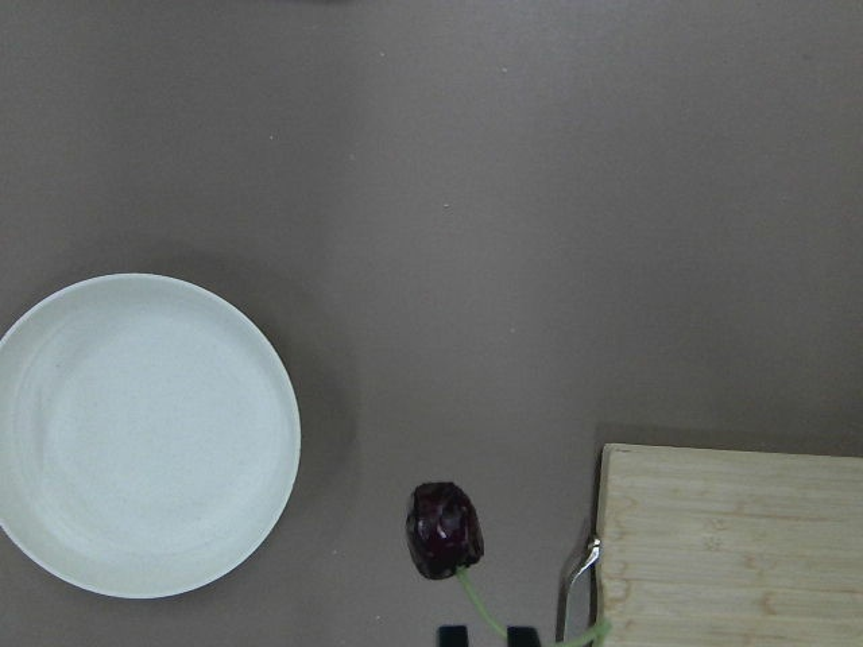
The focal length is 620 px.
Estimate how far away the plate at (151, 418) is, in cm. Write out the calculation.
Physical span ≈ 20.1 cm
Edges: (150, 275), (150, 596)
Apparent span = 596 - 275 = 321 px
Depth = focal length × physical span / apparent span = 620 × 20.1 / 321 = 38.8 cm
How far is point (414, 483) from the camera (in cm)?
41.3
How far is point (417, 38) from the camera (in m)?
0.401
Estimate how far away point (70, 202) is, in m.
0.400
